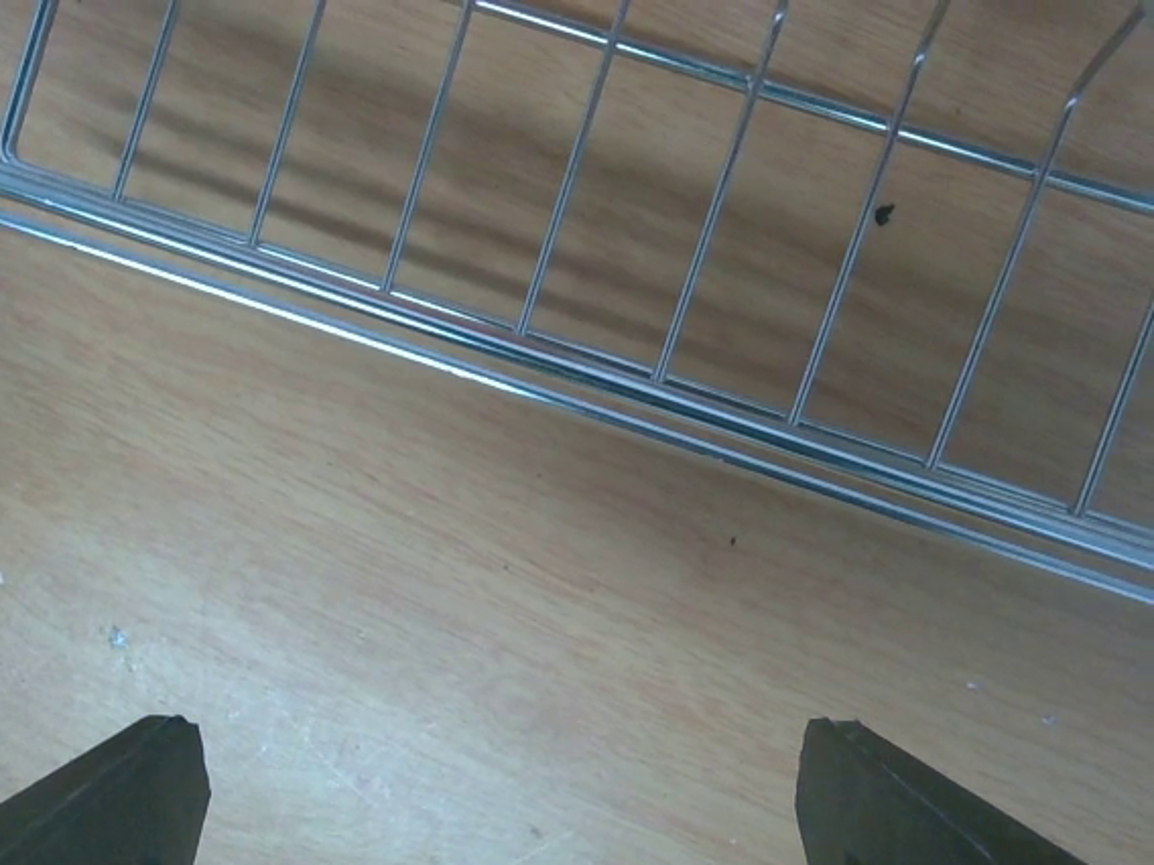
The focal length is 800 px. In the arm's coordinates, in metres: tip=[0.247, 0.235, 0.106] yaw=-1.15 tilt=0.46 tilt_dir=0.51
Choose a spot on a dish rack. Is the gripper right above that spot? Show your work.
Dish rack: at (1065, 537)
Spot straight below the gripper: (522, 624)
Offset right in the image ≈ 0.128 m
Offset up in the image ≈ 0.021 m
Image right, in the arm's axes = (cos(yaw), sin(yaw)) = (cos(-1.15), sin(-1.15)) = (0.408, -0.913)
Image up, in the arm's axes = (-sin(yaw), cos(yaw)) = (0.913, 0.408)
Move = offset right × image right + offset up × image up = 0.128 × (0.408, -0.913) + 0.021 × (0.913, 0.408) = (0.071, -0.108) m
New position = tip + move = (0.247, 0.235) + (0.071, -0.108) = (0.318, 0.127) m
Length of the move = √(0.071² + (-0.108)²) = 0.129 m
Lined up (within 0.02 m)? 0.129 ≥ 0.02, so no
